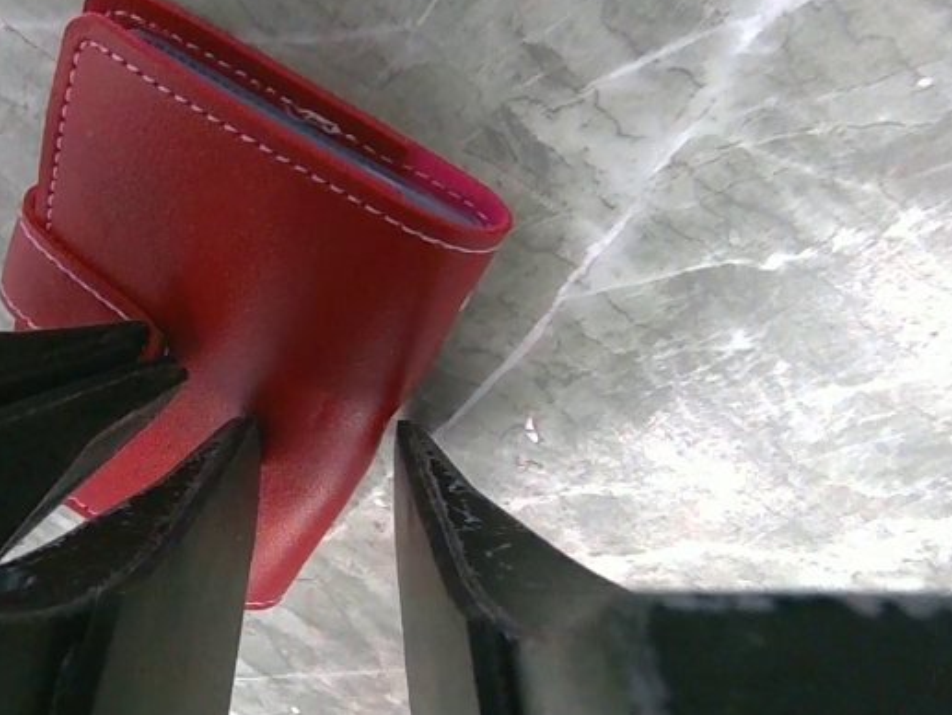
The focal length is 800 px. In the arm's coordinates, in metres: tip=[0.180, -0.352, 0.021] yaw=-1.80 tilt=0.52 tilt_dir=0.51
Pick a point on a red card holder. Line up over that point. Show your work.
Red card holder: pixel (262, 212)
Spot straight below the gripper: (326, 439)
Error right in the image ≈ -0.008 m
Error up in the image ≈ 0.045 m
Image right, in the arm's axes = (cos(yaw), sin(yaw)) = (cos(-1.80), sin(-1.80)) = (-0.227, -0.974)
Image up, in the arm's axes = (-sin(yaw), cos(yaw)) = (0.974, -0.227)
Move = error right · image right + error up · image up = -0.008 · (-0.227, -0.974) + 0.045 · (0.974, -0.227) = (0.046, -0.002) m
Target = tip + move = (0.180, -0.352) + (0.046, -0.002) = (0.226, -0.354) m
Distance to move = √(0.046² + (-0.002)²) = 0.046 m
Lined up already (within 0.02 m)? 0.046 ≥ 0.02, so no
